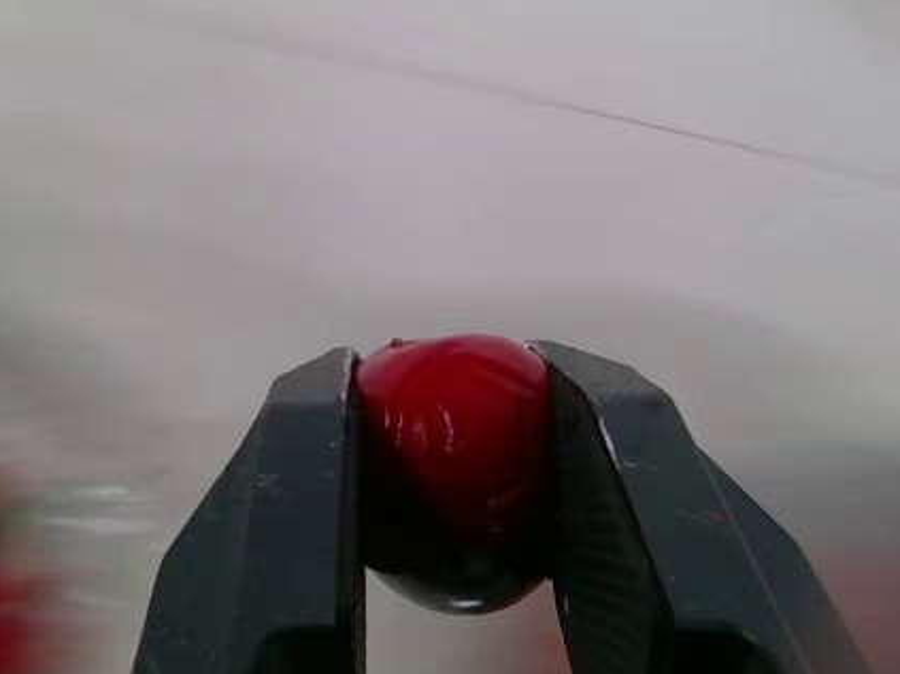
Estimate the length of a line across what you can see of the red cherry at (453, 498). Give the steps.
Actual size ~ 2.7 cm
Edge pixels: (453, 337), (453, 609)
Size in pixels = 609 - 337 = 272 px
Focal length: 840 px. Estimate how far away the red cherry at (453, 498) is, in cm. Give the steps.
Distance = focal length * actual size / size in pixels = 840 * 2.7 / 272 = 8.3 cm
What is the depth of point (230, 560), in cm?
6.3
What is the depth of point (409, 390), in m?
0.083
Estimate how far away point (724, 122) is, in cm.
29.2
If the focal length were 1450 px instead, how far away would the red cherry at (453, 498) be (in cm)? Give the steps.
Distance = focal length * actual size / size in pixels = 1450 * 2.7 / 272 = 14.4 cm
